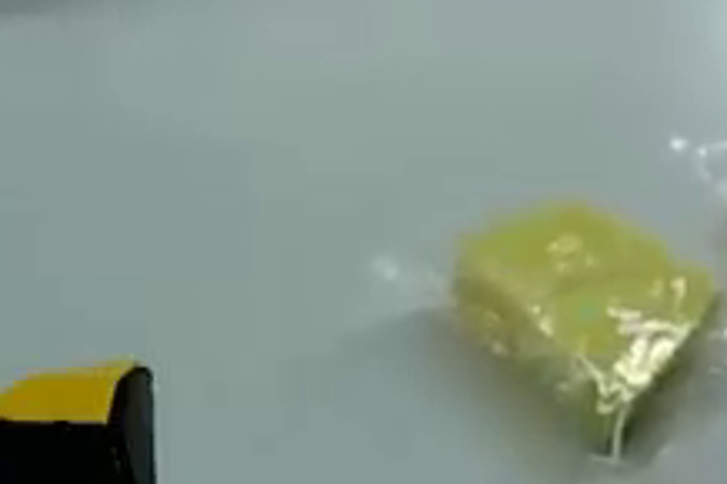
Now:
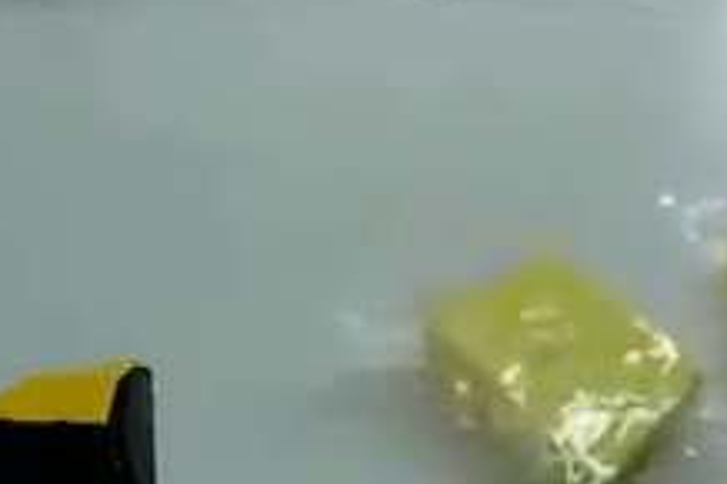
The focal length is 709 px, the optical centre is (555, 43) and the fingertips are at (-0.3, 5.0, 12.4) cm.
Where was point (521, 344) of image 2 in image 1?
[546, 276]
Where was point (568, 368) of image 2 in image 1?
[592, 296]
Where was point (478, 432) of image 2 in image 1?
[508, 358]
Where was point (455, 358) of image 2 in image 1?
[483, 293]
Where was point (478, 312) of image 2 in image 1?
[504, 249]
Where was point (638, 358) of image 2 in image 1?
[658, 289]
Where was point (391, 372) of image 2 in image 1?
[418, 313]
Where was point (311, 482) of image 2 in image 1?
[347, 421]
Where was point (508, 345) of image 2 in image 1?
[534, 277]
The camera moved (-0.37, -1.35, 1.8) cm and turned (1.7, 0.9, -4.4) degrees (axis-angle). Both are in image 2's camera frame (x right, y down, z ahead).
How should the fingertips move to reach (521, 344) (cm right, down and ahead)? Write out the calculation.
Match in image 1: (546, 276)
Lens distortion: too large to triangulate
Depth: about 23.4 cm
Right of the camera: about -1.2 cm
Down from the camera: about 10.6 cm
Offset = (right, down, depth) - fingertips = (-1.2, 10.6, 23.4) - (-0.3, 5.0, 12.4) = (-0.9, 5.6, 11.0) cm
Would closing now pinch that exact spot? no
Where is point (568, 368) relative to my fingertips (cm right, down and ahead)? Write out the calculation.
Match in image 1: (592, 296)
Lens distortion: too large to triangulate
Depth: about 22.9 cm
Right of the camera: about 0.5 cm
Down from the camera: about 11.3 cm
Offset = (right, down, depth) - fingertips = (0.5, 11.3, 22.9) - (-0.3, 5.0, 12.4) = (0.8, 6.3, 10.5) cm
Would closing now pinch that exact spot? no
